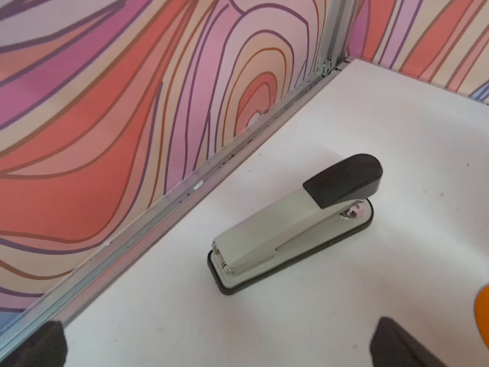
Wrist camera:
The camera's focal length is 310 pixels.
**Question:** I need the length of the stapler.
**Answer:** 14.8 centimeters

